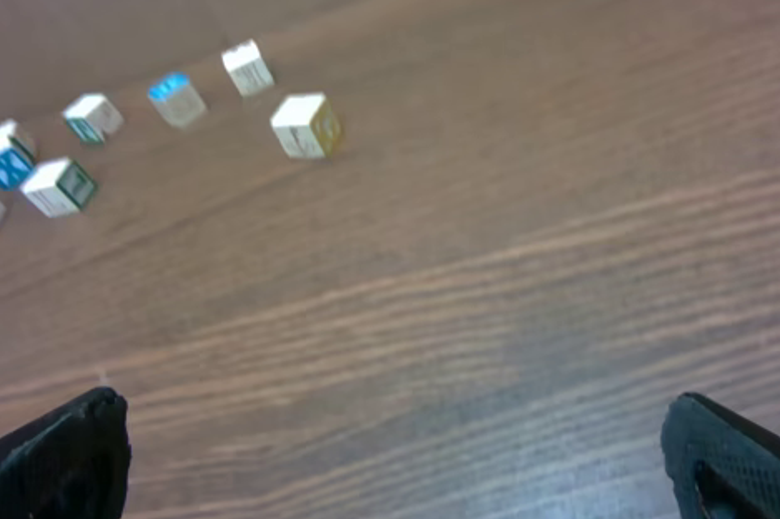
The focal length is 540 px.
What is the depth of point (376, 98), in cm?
38.9
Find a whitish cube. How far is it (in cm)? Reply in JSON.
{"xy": [306, 127], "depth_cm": 33.6}
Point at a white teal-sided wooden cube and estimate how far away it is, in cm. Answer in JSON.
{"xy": [4, 155], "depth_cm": 45.8}
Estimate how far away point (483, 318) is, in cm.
23.4
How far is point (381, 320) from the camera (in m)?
0.250
